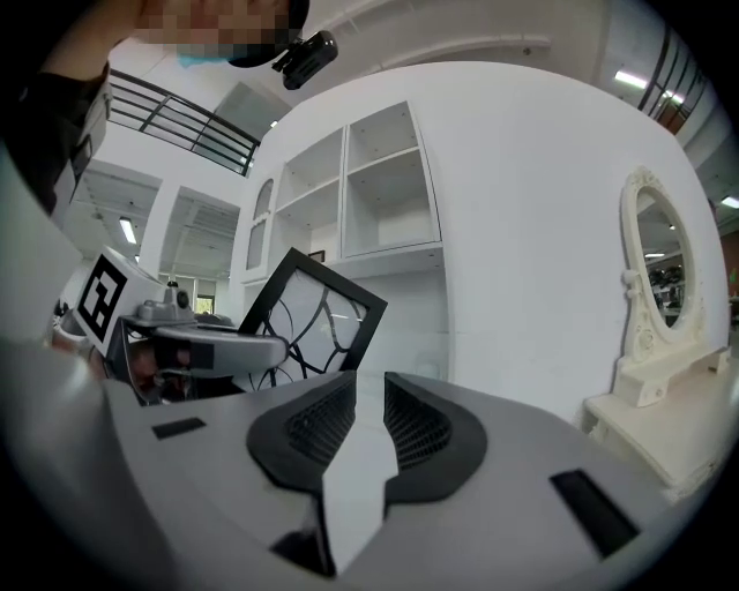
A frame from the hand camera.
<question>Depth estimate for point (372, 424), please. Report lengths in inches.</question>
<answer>19.7 inches.</answer>
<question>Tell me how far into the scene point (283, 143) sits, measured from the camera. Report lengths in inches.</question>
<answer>51.5 inches.</answer>
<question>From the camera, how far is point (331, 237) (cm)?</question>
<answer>85.0 centimetres.</answer>
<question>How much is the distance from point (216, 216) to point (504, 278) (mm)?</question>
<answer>3101 millimetres.</answer>
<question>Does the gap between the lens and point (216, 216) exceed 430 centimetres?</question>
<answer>No.</answer>
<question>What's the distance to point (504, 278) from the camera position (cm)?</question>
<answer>31.0 centimetres.</answer>
